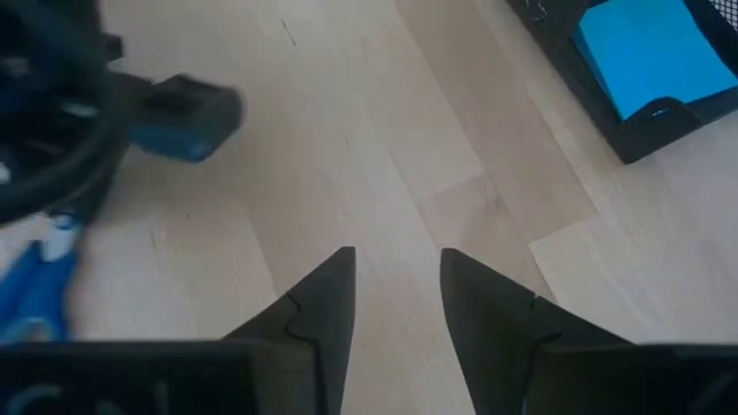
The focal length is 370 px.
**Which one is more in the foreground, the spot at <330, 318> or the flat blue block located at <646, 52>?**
The nearer one is the spot at <330, 318>.

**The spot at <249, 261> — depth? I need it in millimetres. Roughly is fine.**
Maybe 218 mm.

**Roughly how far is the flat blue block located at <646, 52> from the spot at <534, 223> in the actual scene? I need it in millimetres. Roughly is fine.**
Around 124 mm, point to point.

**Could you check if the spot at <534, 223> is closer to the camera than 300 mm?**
yes

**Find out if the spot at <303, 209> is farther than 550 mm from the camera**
no

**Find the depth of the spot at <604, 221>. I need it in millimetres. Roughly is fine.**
Close to 213 mm.

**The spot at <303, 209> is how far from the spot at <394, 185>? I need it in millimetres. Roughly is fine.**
56 mm or so.

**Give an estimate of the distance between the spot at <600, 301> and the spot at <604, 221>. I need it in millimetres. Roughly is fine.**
The distance is about 45 mm.

